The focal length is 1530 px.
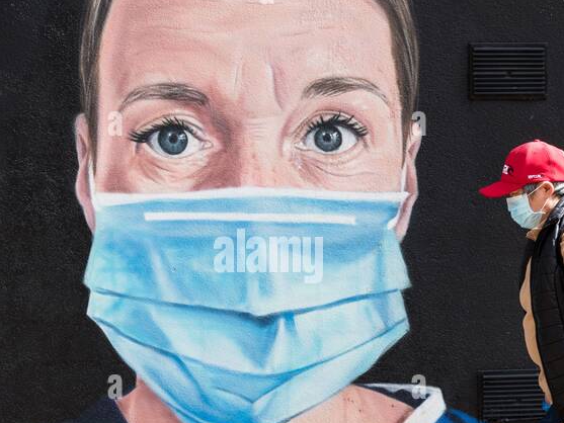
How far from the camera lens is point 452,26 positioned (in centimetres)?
707

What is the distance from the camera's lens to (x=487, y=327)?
7.04 m

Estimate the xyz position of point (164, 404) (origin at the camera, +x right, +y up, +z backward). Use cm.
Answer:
(-54, -88, -696)

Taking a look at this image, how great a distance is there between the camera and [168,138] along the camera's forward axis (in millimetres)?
6989

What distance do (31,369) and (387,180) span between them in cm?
184

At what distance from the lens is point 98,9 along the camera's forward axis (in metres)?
6.99

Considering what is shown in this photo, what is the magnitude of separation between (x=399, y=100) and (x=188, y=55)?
985 millimetres

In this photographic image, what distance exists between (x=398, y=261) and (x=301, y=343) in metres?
0.58

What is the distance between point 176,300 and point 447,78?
5.26ft

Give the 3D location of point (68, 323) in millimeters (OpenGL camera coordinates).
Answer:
(-976, -511, -6954)

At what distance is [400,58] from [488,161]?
62 cm

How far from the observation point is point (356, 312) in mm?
6996

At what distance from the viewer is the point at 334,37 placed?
7031 millimetres

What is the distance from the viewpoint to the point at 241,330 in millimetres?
6936

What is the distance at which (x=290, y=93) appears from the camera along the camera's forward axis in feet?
22.9

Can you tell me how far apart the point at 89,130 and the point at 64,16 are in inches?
20.6

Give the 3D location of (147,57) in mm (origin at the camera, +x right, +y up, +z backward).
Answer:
(-613, 700, -6999)

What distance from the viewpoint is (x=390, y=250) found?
7022 millimetres
